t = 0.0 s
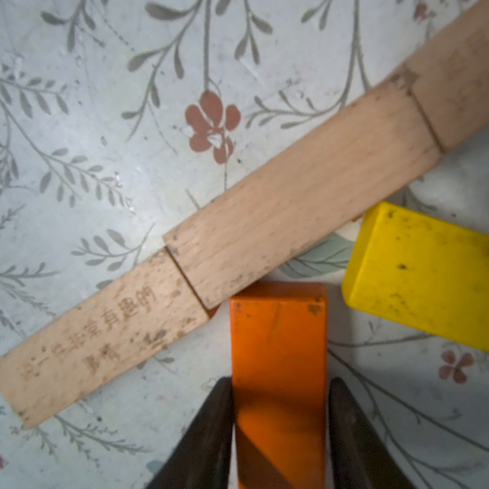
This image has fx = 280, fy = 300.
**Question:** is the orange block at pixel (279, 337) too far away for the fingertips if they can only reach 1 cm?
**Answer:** yes

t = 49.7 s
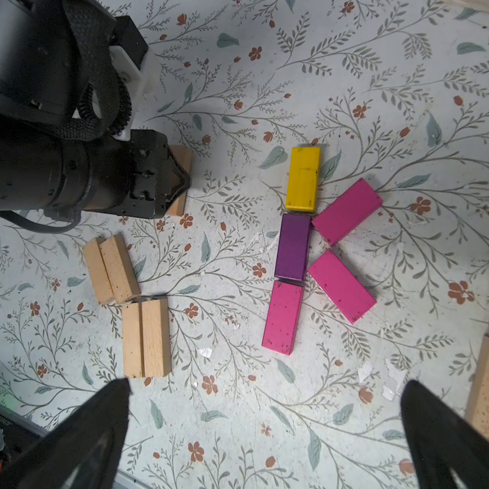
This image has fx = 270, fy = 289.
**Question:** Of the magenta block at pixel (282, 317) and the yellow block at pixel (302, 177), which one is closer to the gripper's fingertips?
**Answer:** the magenta block

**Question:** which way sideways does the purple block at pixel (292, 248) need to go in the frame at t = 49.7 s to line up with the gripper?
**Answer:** left

